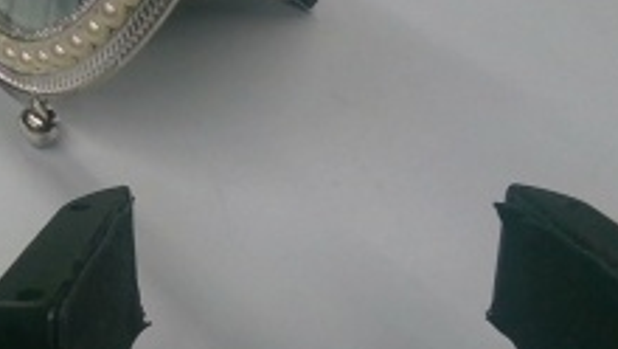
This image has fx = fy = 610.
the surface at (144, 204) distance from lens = 0.172 meters
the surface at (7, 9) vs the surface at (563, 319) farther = the surface at (7, 9)
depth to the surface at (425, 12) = 0.260 meters
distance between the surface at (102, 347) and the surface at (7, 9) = 0.130 meters
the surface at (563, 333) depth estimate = 0.084 meters
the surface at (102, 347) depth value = 0.079 meters
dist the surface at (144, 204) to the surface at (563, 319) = 0.120 meters
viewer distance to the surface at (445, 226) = 0.192 meters
